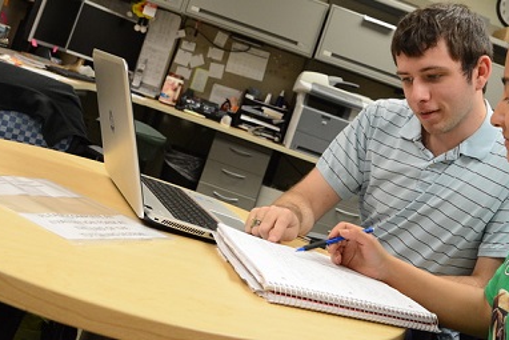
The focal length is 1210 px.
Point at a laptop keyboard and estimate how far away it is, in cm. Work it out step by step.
Pixel: (180, 204)
Edge pixels: (143, 178), (216, 228)
Size in the image = √((216 - 143)² + (228 - 178)²) = 88 px
Actual size ≈ 13.4 cm
Depth = focal length × actual size / size in the image = 1210 × 13.4 / 88 = 184.2 cm
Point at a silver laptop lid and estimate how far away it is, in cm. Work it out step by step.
Pixel: (117, 127)
Edge pixels: (105, 52), (137, 216)
Size in the image = √((137 - 105)² + (216 - 52)²) = 167 px
Actual size ≈ 23.7 cm
Depth = focal length × actual size / size in the image = 1210 × 23.7 / 167 = 171.7 cm
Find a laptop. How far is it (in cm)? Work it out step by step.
Pixel: (127, 166)
Edge pixels: (93, 51), (205, 240)
Size in the image = √((205 - 93)² + (240 - 51)²) = 220 px
Actual size ≈ 31.5 cm
Depth = focal length × actual size / size in the image = 1210 × 31.5 / 220 = 173.2 cm
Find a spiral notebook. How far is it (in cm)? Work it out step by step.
Pixel: (316, 282)
Edge pixels: (217, 247), (439, 330)
Size in the image = √((439 - 217)² + (330 - 247)²) = 237 px
Actual size ≈ 28.5 cm
Depth = focal length × actual size / size in the image = 1210 × 28.5 / 237 = 145.5 cm
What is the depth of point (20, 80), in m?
2.568
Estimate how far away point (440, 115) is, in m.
2.060
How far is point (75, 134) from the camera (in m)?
2.596
